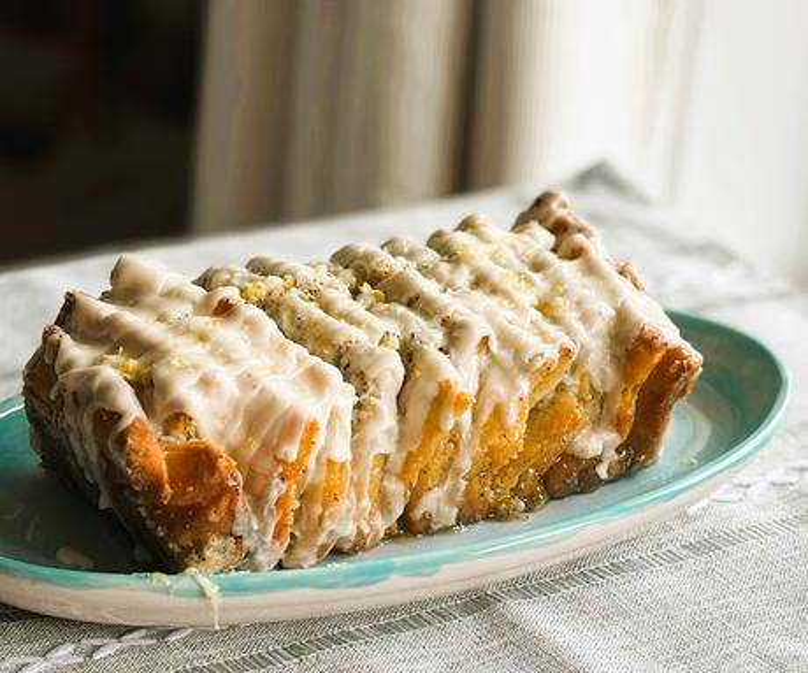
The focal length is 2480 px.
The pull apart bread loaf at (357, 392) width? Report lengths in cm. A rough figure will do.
10
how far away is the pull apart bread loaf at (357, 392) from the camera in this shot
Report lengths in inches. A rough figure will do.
33
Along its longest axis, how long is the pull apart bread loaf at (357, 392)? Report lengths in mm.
225
